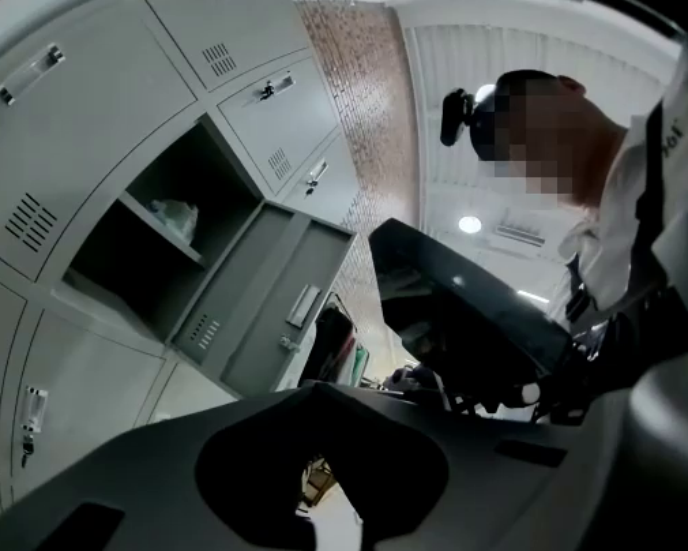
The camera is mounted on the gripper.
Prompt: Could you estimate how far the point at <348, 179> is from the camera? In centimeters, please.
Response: The distance from the camera to the point at <348, 179> is 85.1 cm.

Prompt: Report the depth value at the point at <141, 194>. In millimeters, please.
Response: The point at <141, 194> has a depth from the camera of 428 mm.

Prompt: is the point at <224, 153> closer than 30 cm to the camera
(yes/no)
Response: no

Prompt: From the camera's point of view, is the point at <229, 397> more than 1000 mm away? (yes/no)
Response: no

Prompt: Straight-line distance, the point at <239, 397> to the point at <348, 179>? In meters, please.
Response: The distance separating the point at <239, 397> and the point at <348, 179> is roughly 0.865 m.

